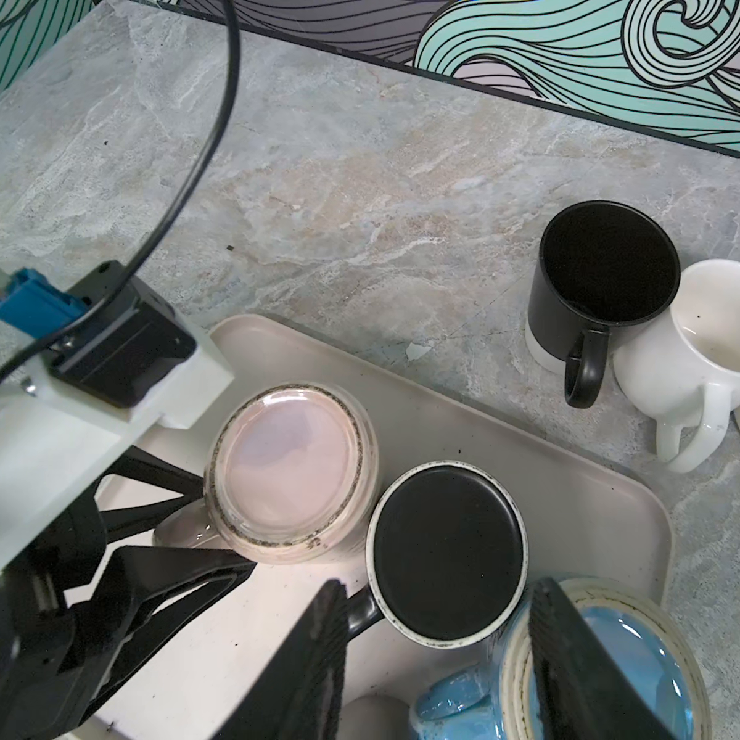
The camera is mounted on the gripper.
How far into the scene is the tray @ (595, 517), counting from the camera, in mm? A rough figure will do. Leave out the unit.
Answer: 305
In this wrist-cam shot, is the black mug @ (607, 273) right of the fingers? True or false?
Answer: True
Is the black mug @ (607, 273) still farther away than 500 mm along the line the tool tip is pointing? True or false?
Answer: False
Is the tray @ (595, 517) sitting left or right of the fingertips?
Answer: right
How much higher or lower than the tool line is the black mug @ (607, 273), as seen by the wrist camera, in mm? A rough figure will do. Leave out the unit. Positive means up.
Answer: +4
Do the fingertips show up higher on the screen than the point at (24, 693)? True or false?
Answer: True
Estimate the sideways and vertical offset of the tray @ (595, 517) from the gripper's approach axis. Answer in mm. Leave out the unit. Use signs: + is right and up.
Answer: +118, -141
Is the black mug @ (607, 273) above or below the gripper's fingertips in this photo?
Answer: Above
